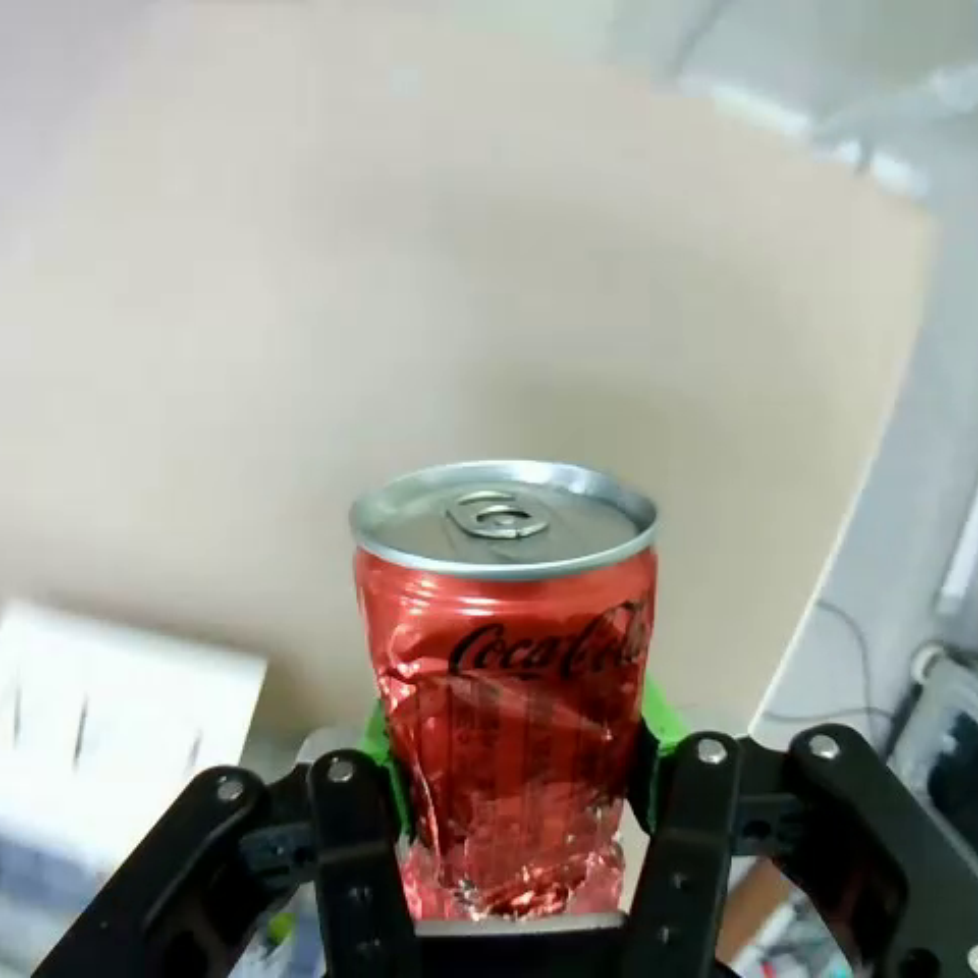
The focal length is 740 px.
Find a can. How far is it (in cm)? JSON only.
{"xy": [502, 571], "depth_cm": 10.2}
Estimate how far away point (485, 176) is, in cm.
26.5
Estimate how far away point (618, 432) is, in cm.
28.3
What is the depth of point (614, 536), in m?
0.112
